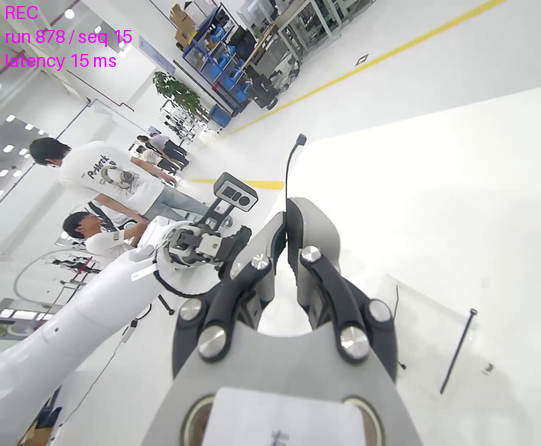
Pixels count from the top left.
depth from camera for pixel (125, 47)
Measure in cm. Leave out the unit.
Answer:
489.9
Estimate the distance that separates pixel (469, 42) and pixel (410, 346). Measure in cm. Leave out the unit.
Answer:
203.3
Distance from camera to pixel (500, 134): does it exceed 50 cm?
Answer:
no
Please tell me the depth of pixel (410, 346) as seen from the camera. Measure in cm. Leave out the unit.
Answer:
22.7
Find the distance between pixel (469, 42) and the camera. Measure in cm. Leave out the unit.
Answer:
129.7
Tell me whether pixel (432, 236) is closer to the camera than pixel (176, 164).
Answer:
yes
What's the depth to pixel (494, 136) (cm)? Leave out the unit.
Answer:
29.0
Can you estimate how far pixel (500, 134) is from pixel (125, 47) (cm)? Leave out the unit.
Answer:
766.4
